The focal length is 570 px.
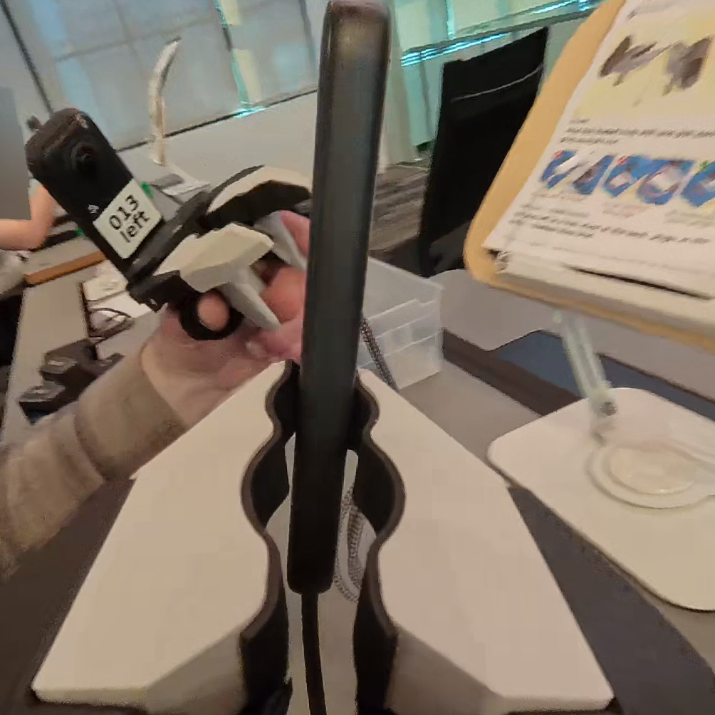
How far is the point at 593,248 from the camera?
0.398 meters

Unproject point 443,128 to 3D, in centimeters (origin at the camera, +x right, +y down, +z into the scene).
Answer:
(17.0, -46.4, 130.1)

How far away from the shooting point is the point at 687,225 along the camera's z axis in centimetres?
35.9

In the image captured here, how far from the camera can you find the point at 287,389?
121 mm

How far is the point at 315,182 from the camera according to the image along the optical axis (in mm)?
104

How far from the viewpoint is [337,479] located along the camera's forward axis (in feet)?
0.392

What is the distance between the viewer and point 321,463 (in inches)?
4.61

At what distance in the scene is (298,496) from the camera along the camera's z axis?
12.0cm

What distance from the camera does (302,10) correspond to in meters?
5.214

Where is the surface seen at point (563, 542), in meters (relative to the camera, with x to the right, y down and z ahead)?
(0.030, 0.028, 0.083)

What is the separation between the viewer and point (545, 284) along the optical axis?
405 mm
